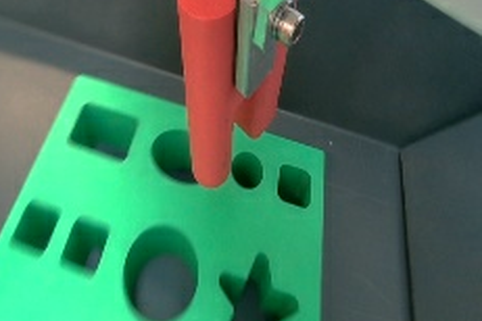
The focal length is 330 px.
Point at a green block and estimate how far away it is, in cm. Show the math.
Pixel: (109, 194)
Opposite edges: (3, 231), (322, 231)
Size in the image = 322 − 3 = 319 px
True size ≈ 23.7 cm
Depth = focal length × true size / size in the image = 330 × 23.7 / 319 = 24.5 cm
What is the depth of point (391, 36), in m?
0.29
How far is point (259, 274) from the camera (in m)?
0.26
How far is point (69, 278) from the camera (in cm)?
22.3
